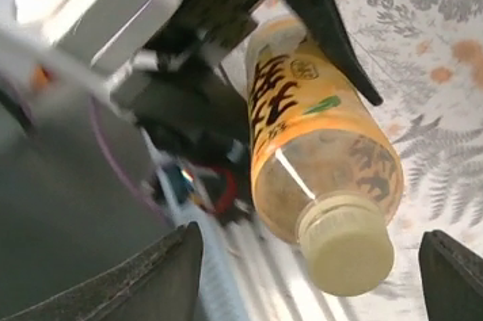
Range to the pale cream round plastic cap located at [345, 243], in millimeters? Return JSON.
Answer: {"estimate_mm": 173}
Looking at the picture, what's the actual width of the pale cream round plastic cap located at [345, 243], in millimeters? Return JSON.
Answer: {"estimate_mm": 29}
